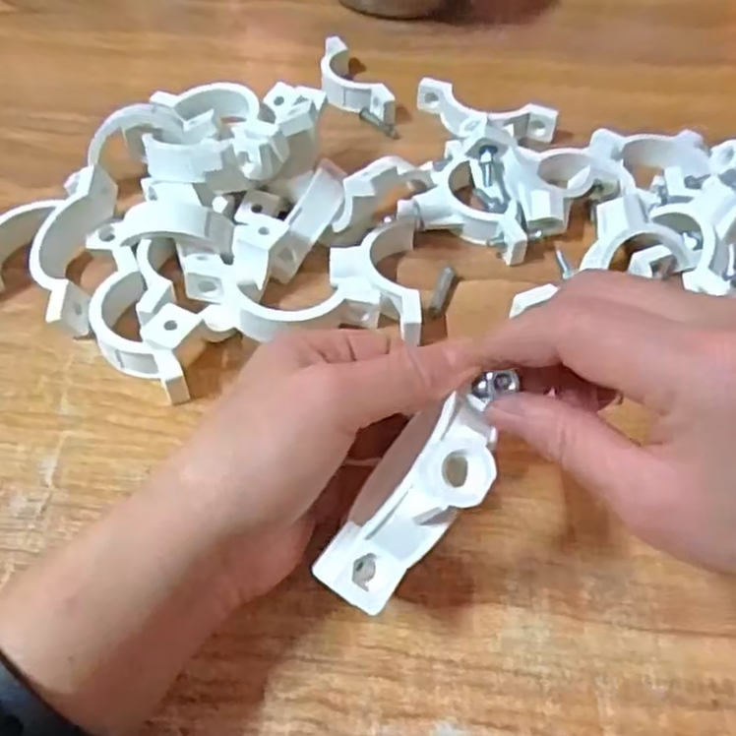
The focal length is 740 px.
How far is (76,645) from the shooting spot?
0.610 ft

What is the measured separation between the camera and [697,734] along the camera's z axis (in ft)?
0.769

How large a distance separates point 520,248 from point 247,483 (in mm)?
220

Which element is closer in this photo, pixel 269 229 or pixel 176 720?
pixel 176 720

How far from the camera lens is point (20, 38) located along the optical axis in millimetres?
550

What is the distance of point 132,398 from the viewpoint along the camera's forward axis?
31.6 cm

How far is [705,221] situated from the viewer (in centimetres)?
34.2

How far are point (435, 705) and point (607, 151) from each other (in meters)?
0.318

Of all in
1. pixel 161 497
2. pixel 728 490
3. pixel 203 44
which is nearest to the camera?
pixel 728 490

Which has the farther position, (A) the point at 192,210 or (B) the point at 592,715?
(A) the point at 192,210

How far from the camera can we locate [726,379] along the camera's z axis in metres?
0.171

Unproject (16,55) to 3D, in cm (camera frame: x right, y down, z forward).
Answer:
(-25.3, -22.5, 53.2)

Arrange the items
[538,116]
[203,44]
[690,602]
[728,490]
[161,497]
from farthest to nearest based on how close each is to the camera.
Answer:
[203,44] > [538,116] > [690,602] > [161,497] > [728,490]

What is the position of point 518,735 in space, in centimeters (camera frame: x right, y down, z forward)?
(4.7, 11.6, 23.3)

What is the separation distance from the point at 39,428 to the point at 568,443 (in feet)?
0.712

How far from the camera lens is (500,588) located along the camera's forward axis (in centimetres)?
26.5

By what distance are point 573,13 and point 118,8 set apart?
0.369 metres

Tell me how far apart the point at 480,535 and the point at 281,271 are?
0.163 m

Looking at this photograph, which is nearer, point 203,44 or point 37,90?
point 37,90

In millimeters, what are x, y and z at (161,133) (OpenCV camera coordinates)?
(-107, -122, 383)

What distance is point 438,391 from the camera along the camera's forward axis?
228 millimetres

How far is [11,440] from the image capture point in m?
0.302

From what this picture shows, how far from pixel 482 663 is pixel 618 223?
216mm
